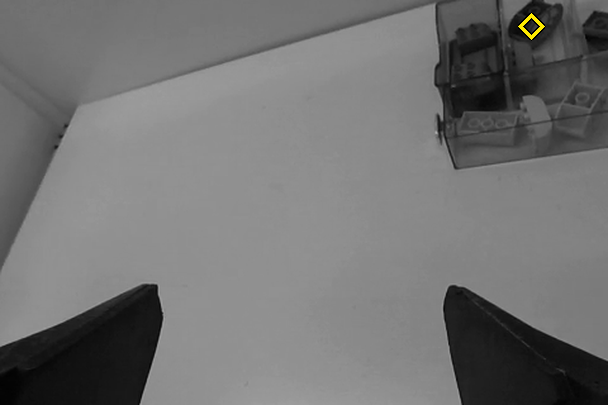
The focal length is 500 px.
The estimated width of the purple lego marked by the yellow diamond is 6.1 cm.
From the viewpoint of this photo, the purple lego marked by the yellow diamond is 61.3 cm away.
